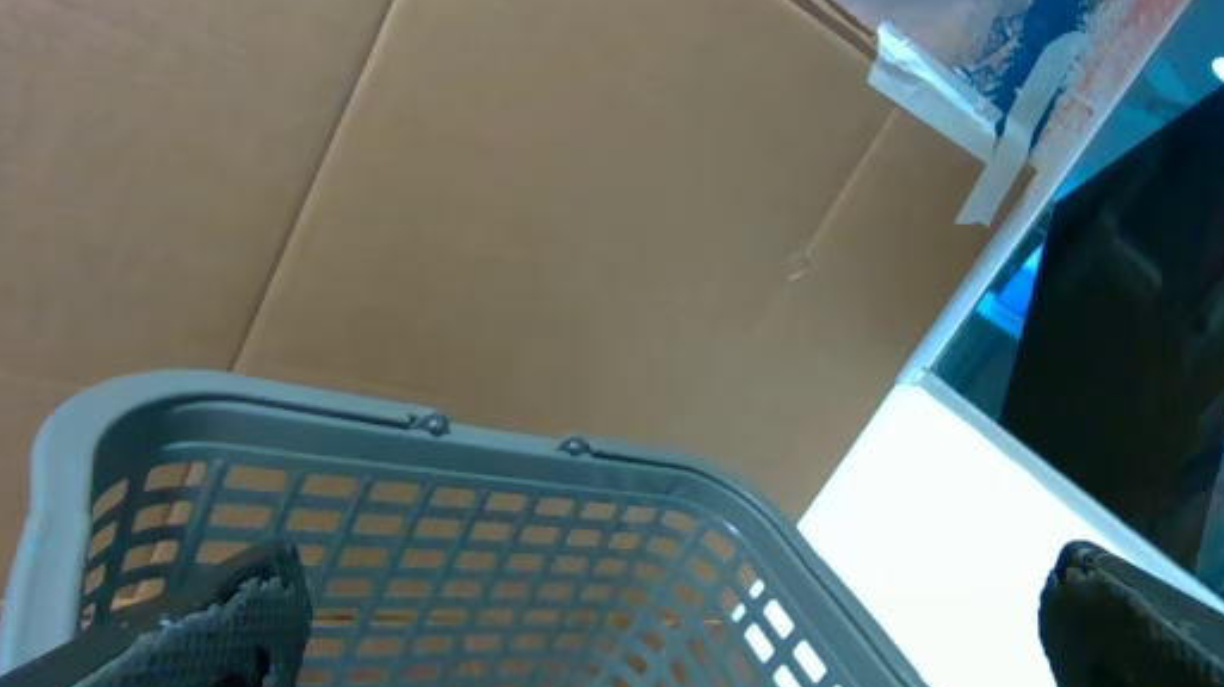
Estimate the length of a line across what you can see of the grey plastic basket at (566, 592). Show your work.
Physical size: about 43.9 cm
Opposite edges: (31, 509), (915, 675)
Apparent size = sqrt((915 - 31)^2 + (675 - 509)^2) = 899 px
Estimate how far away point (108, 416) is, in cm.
31.1
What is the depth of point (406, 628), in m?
0.472
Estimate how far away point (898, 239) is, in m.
0.696
